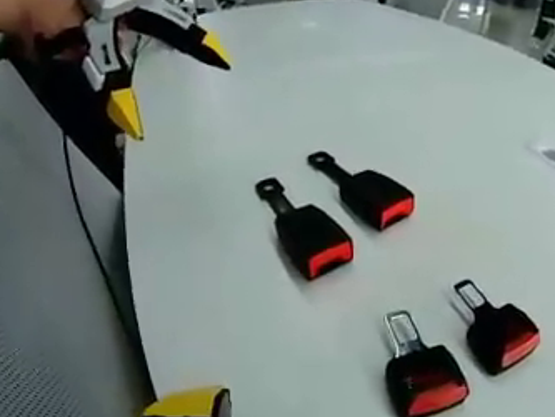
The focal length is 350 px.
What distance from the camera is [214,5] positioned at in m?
3.976

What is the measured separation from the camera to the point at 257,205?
1.350 ft

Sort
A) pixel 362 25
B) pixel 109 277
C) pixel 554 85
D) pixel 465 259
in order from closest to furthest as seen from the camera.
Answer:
pixel 465 259 → pixel 109 277 → pixel 554 85 → pixel 362 25

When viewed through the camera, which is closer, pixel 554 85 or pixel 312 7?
pixel 554 85

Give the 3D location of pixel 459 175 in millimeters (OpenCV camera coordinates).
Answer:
(240, -48, 429)

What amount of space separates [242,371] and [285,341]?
4.4cm

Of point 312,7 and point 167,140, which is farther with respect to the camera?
point 312,7

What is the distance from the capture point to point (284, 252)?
351mm

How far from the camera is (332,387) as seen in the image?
9.45 inches

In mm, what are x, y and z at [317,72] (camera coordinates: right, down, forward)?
(74, -305, 755)

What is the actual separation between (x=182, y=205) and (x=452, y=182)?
0.343 meters

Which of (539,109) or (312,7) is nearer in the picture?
(539,109)

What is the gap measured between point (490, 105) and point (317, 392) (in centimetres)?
66.2

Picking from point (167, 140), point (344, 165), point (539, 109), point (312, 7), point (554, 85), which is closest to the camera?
point (344, 165)

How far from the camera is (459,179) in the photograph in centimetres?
42.4

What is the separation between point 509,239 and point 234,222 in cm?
31.0

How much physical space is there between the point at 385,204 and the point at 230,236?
0.545 ft

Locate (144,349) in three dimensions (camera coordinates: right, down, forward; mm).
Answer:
(-126, 116, 283)

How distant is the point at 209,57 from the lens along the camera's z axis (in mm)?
332

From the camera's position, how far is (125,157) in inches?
20.94

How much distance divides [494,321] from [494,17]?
18.151ft

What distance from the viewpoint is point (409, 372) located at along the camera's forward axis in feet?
0.711

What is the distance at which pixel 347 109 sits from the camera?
0.595 metres
